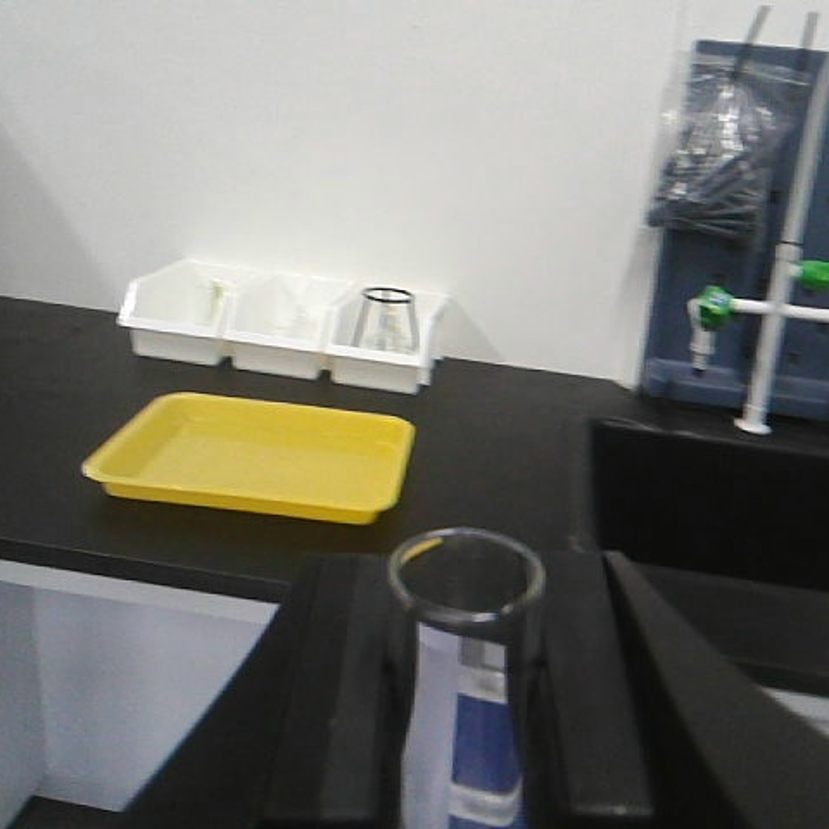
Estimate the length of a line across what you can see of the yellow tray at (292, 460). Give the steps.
True size ≈ 33.9 cm
Edge pixels: (109, 439), (402, 473)
Apparent size = √((402 − 109)² + (473 − 439)²) = 295 px
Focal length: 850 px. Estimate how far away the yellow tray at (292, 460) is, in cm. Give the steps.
Depth = focal length × true size / apparent size = 850 × 33.9 / 295 = 97.7 cm
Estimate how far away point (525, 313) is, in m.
1.465
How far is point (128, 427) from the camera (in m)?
1.020
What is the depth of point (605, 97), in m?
1.339
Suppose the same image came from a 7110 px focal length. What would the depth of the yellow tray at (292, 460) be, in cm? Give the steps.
Depth = focal length × true size / apparent size = 7110 × 33.9 / 295 = 817.0 cm
